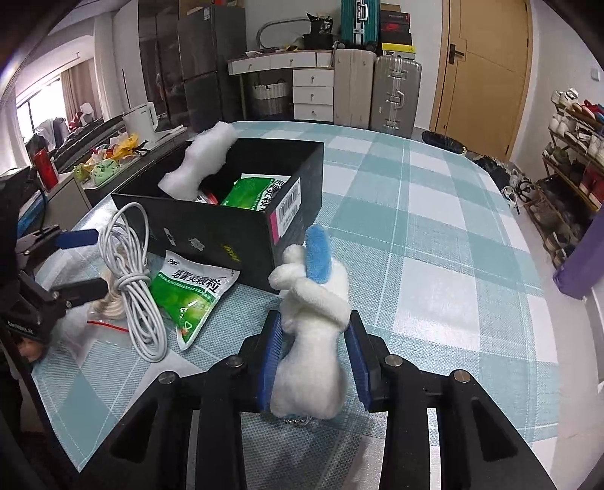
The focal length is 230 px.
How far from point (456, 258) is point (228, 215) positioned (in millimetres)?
204

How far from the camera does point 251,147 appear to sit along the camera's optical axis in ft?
0.678

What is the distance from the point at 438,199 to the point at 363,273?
175 mm

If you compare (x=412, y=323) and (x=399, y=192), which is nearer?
(x=412, y=323)

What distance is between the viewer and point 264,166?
21.8 centimetres

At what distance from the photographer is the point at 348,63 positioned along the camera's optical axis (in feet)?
4.068

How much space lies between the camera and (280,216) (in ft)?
0.457

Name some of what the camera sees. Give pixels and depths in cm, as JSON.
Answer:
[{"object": "blue ear", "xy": [318, 256], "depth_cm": 12.3}, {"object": "black box", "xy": [227, 226], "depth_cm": 13.0}, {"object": "green packet", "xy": [189, 290], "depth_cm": 14.9}]

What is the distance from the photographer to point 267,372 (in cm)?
8.0

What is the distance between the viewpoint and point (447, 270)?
0.187m

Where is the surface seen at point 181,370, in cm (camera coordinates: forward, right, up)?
(12.6, -9.0, -7.4)

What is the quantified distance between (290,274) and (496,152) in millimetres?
2632

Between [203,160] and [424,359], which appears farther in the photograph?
[203,160]

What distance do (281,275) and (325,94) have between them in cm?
192.9

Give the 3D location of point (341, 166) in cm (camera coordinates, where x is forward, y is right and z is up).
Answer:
(31.8, 4.0, 13.9)

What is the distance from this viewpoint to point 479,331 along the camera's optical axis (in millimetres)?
144

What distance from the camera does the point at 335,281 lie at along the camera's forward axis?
124 millimetres

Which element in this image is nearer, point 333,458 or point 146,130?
point 333,458
